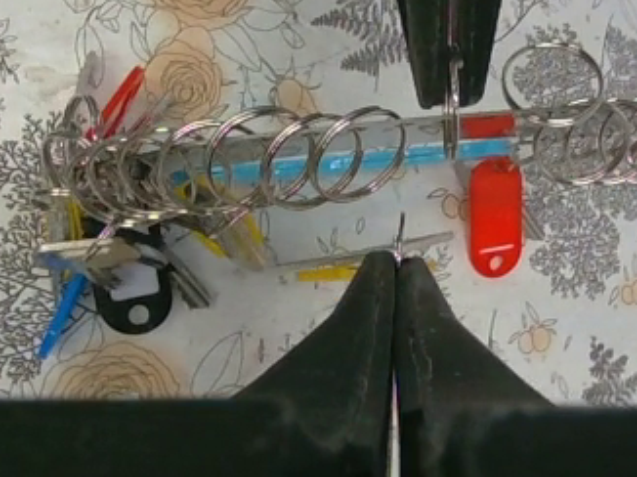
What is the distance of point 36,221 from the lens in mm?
237

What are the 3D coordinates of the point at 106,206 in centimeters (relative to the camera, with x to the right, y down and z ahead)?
(-4.5, -0.7, 17.0)

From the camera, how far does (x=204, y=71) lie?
261 mm

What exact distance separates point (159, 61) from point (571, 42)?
182mm

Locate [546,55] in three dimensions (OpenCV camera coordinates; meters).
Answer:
(0.099, -0.080, 0.321)

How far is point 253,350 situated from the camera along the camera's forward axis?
25.9 centimetres

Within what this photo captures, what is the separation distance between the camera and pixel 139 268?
0.746 ft

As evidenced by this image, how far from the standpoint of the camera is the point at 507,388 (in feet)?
0.27

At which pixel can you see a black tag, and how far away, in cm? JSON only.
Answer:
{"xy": [135, 303], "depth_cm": 23.7}

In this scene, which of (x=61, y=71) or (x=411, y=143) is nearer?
(x=411, y=143)

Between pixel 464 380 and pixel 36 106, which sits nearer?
pixel 464 380

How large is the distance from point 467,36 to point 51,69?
0.15 metres

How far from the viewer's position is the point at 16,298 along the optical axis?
0.766 ft

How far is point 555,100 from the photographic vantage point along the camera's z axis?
32.0 centimetres

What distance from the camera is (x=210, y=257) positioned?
0.26 metres

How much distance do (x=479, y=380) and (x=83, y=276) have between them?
0.17 m

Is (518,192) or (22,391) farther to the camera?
(518,192)

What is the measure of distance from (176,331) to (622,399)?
190mm
